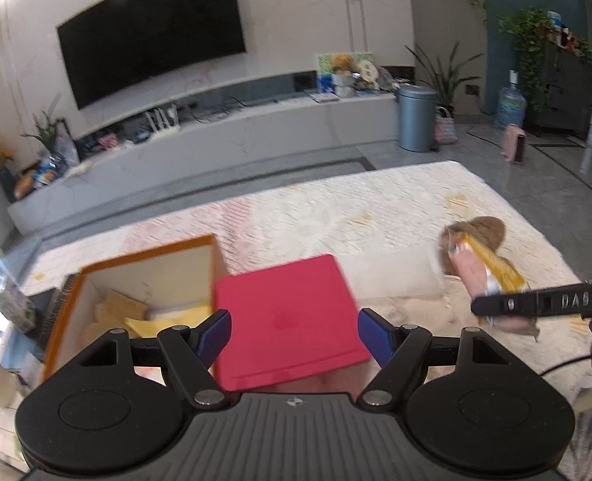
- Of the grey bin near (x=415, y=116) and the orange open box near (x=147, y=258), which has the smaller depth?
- the orange open box
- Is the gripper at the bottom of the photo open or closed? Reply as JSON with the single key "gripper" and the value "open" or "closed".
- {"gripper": "open"}
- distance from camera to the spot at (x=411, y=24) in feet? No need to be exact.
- 5 feet
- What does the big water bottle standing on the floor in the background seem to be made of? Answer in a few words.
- Clear plastic
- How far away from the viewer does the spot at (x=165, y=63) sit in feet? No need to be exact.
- 4 feet
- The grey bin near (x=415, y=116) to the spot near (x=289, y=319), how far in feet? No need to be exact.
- 5 feet
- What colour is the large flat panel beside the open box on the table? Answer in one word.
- Red
